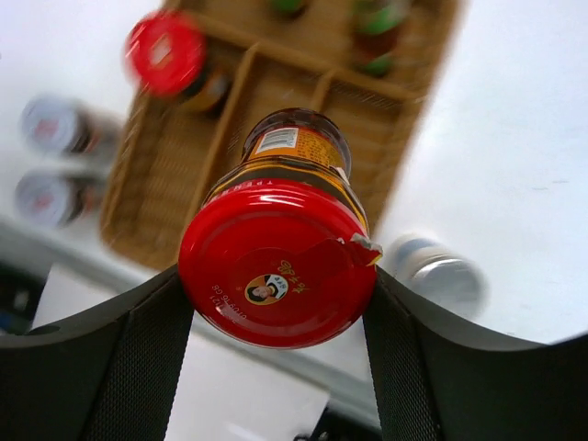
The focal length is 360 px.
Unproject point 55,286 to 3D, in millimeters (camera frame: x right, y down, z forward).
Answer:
(-326, 82, 486)

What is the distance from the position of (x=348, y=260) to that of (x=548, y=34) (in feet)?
1.448

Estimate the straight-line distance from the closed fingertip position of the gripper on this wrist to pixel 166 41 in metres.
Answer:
0.246

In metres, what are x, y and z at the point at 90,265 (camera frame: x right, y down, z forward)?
(-0.275, 0.053, 0.481)

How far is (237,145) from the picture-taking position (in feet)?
1.403

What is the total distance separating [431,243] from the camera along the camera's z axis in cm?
42.4

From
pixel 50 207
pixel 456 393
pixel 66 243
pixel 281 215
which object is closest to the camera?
pixel 456 393

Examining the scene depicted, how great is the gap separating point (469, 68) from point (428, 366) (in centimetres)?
42.5

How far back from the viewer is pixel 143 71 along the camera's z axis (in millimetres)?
301

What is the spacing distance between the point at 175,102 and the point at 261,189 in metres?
0.384

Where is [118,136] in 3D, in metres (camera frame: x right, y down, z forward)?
(-0.216, -0.110, 0.439)

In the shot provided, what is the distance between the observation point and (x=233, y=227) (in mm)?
107

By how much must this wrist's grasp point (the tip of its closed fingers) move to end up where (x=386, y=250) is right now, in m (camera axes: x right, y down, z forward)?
(0.117, 0.013, 0.284)

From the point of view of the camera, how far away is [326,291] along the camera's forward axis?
115 millimetres

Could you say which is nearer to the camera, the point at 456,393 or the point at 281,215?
the point at 456,393

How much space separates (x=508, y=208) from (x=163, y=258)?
0.403 m

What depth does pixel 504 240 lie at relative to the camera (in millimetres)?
416

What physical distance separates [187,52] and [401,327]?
0.954 feet

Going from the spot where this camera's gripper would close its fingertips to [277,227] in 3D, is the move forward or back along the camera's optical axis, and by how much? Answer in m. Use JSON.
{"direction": "back", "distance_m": 0.043}

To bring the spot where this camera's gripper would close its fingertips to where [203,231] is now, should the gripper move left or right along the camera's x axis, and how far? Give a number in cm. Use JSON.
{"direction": "left", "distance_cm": 2.1}

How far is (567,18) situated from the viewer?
0.386 m

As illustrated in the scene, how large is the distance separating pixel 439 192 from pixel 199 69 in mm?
291

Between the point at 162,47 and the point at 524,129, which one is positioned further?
the point at 524,129

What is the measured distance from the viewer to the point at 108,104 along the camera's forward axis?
0.455m

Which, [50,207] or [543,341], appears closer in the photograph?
[50,207]

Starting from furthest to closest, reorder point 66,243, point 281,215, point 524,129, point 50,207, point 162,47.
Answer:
point 66,243 → point 524,129 → point 50,207 → point 162,47 → point 281,215

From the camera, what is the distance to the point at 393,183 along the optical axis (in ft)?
1.202
